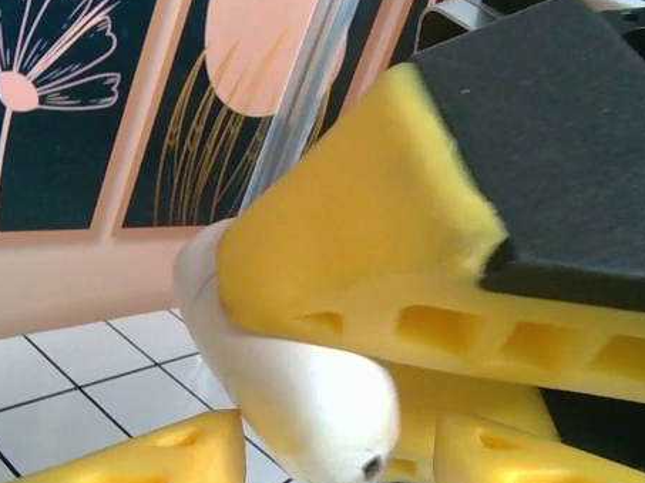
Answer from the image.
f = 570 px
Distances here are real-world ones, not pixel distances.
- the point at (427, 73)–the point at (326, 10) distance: 74.6 cm
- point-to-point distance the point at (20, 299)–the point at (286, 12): 46.4 cm
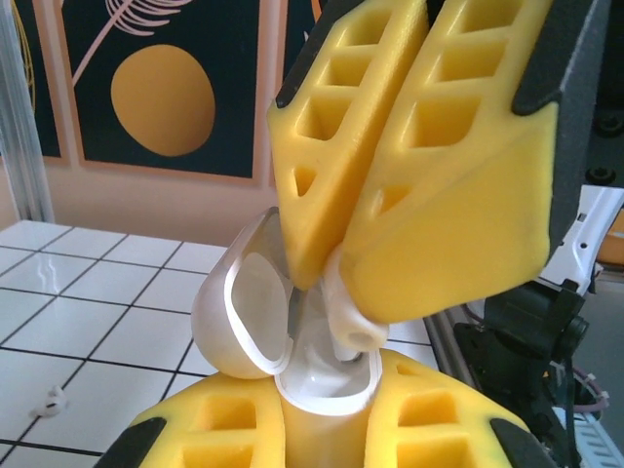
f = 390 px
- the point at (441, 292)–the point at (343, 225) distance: 2.0 cm
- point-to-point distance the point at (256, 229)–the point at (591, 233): 38.0 cm
